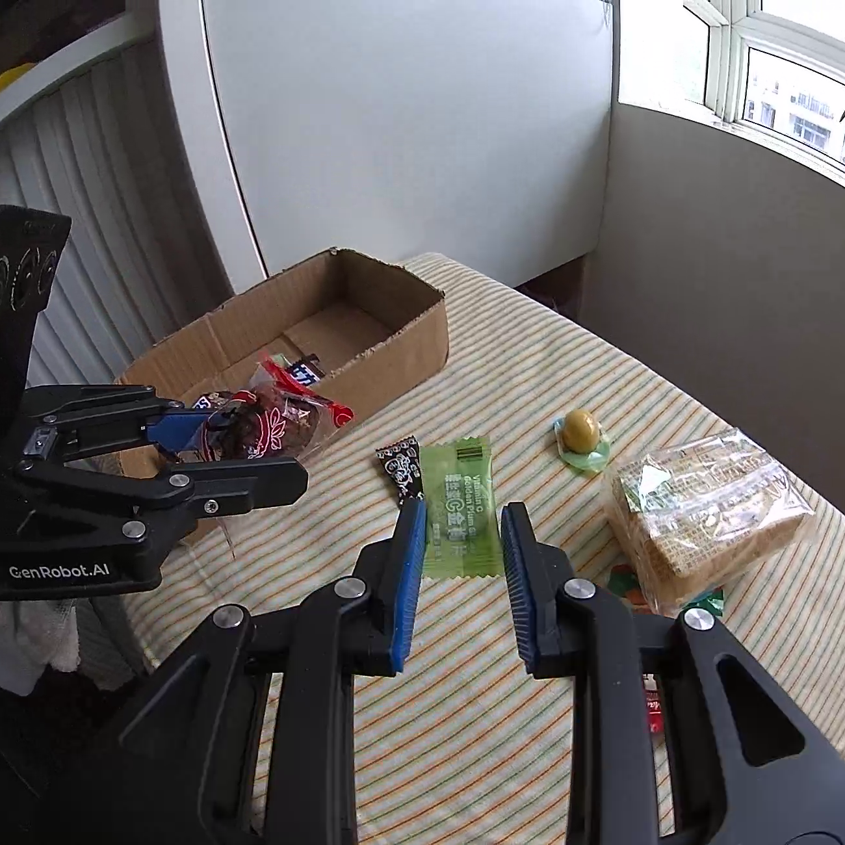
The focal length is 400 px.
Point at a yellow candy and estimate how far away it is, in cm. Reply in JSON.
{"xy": [580, 432], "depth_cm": 25.6}
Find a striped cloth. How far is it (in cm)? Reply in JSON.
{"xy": [461, 743], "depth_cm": 14.6}
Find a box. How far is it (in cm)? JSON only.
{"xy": [374, 324], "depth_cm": 36.3}
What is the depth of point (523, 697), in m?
0.162
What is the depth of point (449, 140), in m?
0.402
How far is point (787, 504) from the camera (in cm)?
16.0
